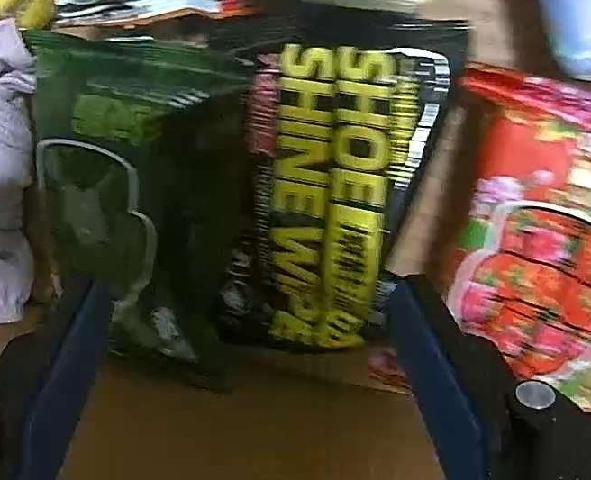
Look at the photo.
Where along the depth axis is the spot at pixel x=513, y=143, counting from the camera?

5.5 inches

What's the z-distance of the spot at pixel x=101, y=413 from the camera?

6.6 inches

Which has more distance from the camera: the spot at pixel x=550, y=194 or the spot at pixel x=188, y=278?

The spot at pixel x=188, y=278

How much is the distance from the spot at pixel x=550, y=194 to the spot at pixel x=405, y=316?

2.5 inches

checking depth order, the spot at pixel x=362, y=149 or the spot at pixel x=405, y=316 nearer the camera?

The spot at pixel x=405, y=316

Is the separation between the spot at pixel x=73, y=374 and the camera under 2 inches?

No

